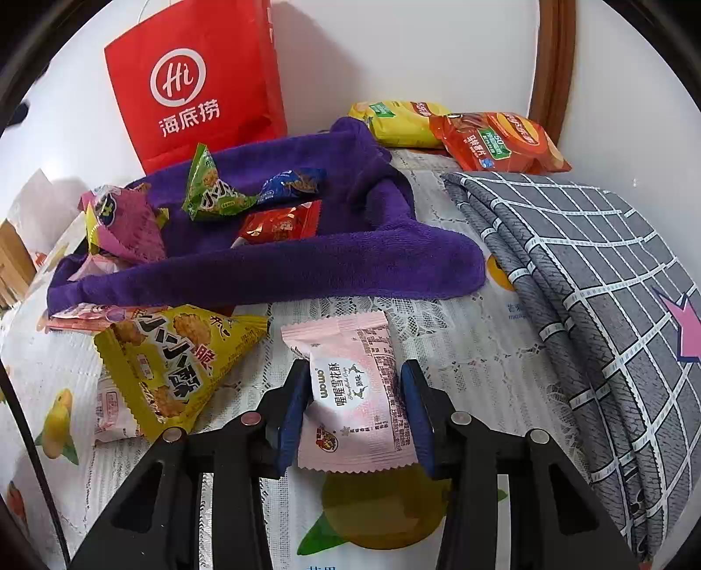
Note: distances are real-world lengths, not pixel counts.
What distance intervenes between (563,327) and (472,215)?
0.111 metres

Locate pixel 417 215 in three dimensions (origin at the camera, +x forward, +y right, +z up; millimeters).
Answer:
(207, 49, 67)

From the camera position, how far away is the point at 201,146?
18.1 cm

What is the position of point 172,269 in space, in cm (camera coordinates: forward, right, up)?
(12.9, -10.6, 1.7)

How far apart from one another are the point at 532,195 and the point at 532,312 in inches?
4.78

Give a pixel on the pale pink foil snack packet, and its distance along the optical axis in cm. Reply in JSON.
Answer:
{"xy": [350, 394], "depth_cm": 10.6}

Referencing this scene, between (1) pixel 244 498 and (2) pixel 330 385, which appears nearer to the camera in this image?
(1) pixel 244 498

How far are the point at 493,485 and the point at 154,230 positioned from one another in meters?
0.239

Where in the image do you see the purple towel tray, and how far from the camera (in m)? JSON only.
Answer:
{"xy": [272, 272], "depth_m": 0.137}

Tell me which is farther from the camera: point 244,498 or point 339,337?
point 339,337

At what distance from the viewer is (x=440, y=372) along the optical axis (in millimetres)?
123

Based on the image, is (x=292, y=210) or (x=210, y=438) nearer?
(x=210, y=438)

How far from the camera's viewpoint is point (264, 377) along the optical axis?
0.405 ft

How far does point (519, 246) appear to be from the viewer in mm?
146

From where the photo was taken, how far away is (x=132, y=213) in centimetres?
13.7

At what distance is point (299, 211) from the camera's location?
6.61 inches

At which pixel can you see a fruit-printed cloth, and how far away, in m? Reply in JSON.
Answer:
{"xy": [438, 333], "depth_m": 0.137}

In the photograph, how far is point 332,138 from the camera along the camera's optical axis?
0.845 feet

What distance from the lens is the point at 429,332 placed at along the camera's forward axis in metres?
0.138

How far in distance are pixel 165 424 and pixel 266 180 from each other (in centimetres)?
23.8
